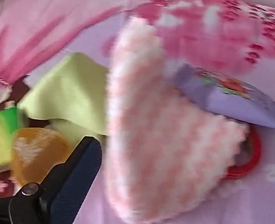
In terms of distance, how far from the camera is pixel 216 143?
0.538ft

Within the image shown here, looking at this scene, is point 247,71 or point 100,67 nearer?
point 100,67

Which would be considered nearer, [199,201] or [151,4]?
[199,201]

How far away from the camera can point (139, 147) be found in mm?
154

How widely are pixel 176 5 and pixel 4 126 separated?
233 millimetres

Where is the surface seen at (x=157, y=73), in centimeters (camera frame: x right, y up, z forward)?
(1.4, 2.7, 16.6)

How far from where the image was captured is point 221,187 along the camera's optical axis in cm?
17.0

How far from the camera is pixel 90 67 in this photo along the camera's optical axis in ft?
0.56

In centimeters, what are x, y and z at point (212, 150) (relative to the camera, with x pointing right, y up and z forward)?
(5.2, -2.8, 16.2)

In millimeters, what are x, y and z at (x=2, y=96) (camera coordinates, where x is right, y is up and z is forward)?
(-142, 10, 220)

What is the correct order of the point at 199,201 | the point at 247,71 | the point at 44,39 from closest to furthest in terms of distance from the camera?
the point at 199,201, the point at 247,71, the point at 44,39

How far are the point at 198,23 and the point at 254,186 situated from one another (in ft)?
0.61

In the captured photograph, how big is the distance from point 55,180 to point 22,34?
0.24 metres

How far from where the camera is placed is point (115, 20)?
0.26 meters

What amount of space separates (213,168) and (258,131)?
0.07 meters

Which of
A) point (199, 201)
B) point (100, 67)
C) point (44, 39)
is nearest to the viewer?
point (199, 201)

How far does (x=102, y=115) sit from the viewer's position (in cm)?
16.7

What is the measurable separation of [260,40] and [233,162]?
15.6 cm

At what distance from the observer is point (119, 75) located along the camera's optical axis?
15.3 centimetres

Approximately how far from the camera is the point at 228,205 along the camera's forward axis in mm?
162

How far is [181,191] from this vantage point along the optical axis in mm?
153

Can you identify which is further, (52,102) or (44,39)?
(44,39)

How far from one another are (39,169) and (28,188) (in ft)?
0.27
